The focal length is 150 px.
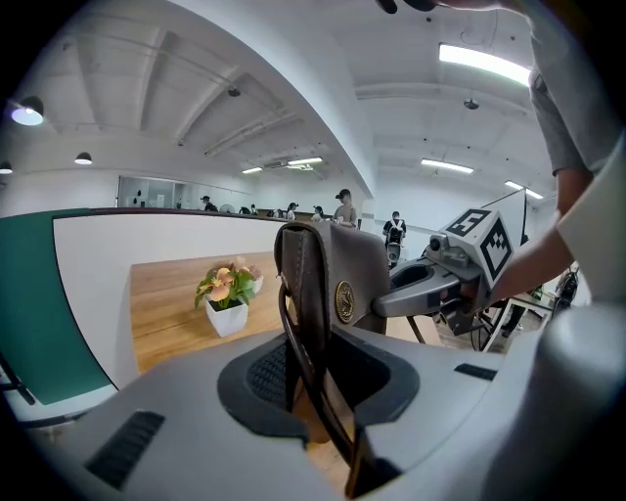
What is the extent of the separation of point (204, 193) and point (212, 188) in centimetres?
36.1

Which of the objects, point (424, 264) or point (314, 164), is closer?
point (424, 264)

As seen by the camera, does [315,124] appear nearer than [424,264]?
No

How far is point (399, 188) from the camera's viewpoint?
3863 millimetres

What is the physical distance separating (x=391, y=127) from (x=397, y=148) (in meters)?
0.68

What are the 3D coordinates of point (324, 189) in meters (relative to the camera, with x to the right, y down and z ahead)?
(0.413, -2.147, 4.848)

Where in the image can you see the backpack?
(327, 279)

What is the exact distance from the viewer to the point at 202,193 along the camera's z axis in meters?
4.61

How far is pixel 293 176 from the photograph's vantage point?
17.298 feet

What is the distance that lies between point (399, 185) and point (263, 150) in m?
4.52

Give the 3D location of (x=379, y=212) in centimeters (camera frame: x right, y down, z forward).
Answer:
(204.0, -118.5, 420.8)

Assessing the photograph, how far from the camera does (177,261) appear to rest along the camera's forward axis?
1.797 ft

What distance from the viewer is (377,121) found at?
241.2 cm

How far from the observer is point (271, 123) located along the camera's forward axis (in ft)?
9.37

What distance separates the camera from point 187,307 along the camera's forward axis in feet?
0.95

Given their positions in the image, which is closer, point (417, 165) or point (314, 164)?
point (417, 165)

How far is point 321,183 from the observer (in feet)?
15.97

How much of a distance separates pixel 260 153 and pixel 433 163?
519.6 centimetres
